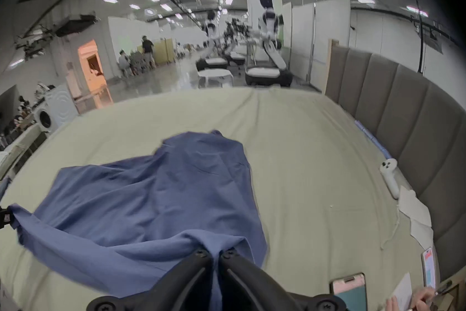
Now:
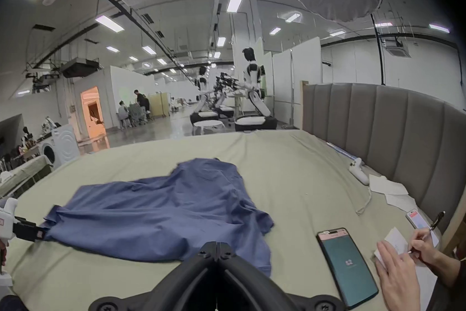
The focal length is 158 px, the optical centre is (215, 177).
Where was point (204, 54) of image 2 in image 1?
[214, 0]
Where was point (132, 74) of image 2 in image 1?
[133, 23]
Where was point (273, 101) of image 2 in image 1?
[289, 53]
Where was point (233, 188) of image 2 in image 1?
[234, 190]
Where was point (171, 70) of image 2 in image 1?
[177, 15]
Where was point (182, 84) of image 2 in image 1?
[190, 29]
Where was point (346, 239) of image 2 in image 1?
[360, 290]
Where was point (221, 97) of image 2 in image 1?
[231, 44]
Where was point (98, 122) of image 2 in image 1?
[98, 73]
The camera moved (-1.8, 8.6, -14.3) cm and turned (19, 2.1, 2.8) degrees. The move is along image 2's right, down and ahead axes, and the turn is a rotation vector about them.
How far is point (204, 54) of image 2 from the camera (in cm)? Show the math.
Match in image 1: (214, 0)
Lens distortion: too large to triangulate
Estimated depth ~ 657.5 cm
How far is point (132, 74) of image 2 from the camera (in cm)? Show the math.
Match in image 1: (133, 23)
Lens distortion: too large to triangulate
Estimated depth ~ 640.0 cm
